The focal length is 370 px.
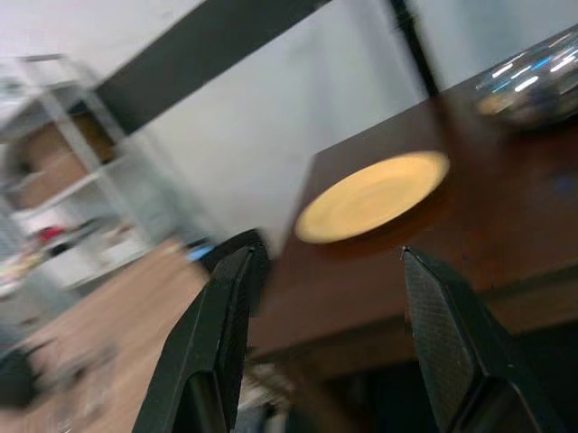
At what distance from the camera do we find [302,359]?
35.3 cm

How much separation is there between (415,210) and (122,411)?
383 mm

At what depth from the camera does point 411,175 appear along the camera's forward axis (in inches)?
19.75

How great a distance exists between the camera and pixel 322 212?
561mm

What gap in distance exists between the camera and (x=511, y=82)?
0.480m

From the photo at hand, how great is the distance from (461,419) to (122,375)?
46.1 centimetres

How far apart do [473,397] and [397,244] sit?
0.337 metres

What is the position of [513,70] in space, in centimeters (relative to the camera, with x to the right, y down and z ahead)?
(30.2, -18.6, 49.2)

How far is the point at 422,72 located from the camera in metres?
0.917

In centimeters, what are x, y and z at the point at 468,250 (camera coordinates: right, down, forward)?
(16.0, 3.7, 32.7)

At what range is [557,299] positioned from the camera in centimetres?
27.1

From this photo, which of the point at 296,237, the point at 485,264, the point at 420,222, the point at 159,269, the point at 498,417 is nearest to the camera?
the point at 498,417

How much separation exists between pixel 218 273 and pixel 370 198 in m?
0.466

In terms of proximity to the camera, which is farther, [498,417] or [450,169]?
[450,169]

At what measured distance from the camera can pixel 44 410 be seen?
46.5 centimetres

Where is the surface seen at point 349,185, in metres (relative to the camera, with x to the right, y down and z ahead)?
(0.096, -0.038, 0.589)

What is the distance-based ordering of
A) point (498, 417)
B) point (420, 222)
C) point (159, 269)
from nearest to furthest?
1. point (498, 417)
2. point (420, 222)
3. point (159, 269)

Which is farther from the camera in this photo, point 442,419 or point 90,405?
point 90,405

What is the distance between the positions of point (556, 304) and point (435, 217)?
14.4 centimetres

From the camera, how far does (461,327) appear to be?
0.072 m

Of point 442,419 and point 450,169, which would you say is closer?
point 442,419

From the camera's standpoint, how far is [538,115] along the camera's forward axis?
414mm

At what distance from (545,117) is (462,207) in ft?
0.491
